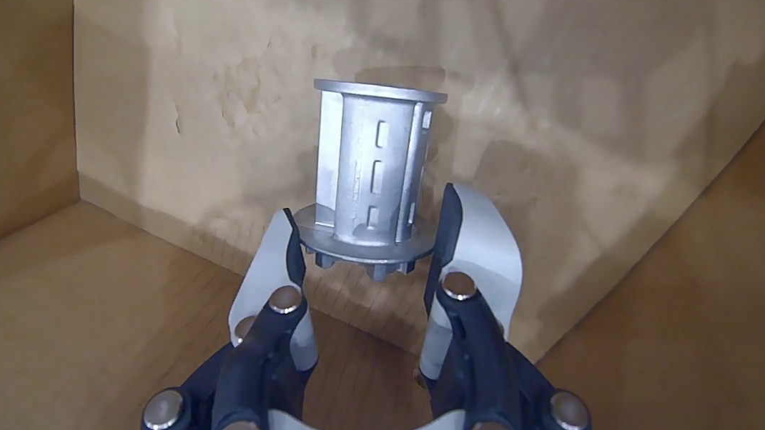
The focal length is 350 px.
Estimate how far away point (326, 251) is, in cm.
10.6
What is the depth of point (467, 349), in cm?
7.4
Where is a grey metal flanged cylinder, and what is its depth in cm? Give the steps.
Position in the image: (374, 132)
Edges: (360, 263), (380, 85)
Size in pixels = √((380 - 360)² + (263 - 85)²) = 179 px
Physical size ≈ 5.4 cm
Distance from the camera = focal length · physical size / size in pixels = 350 · 5.4 / 179 = 10.6 cm
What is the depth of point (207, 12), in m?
0.142
